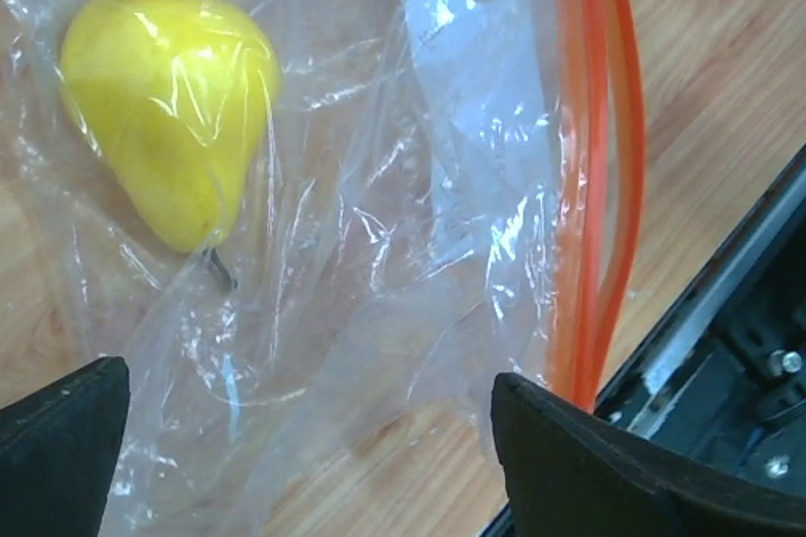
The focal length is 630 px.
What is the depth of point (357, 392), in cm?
25.4
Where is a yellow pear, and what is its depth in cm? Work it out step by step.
Position in the image: (170, 74)
Opposite edges: (63, 80), (256, 143)
Size in pixels = √((256 − 63)² + (143 − 80)²) = 203 px
Real size ≈ 6.6 cm
Depth = focal length × real size / size in pixels = 630 × 6.6 / 203 = 20.5 cm
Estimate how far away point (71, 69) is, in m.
0.201
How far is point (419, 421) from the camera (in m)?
0.259
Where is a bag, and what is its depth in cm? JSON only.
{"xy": [317, 178], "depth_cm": 27.1}
